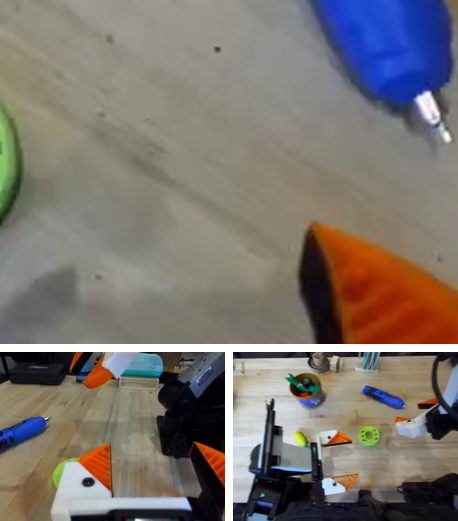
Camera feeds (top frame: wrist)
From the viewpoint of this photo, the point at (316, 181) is 389mm away.
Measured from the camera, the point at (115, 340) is 363mm away.
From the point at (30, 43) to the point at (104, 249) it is 102mm.
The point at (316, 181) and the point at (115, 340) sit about 118mm from each other.
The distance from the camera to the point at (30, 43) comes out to 377mm.
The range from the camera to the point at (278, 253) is 381mm.
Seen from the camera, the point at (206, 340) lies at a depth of 370mm.
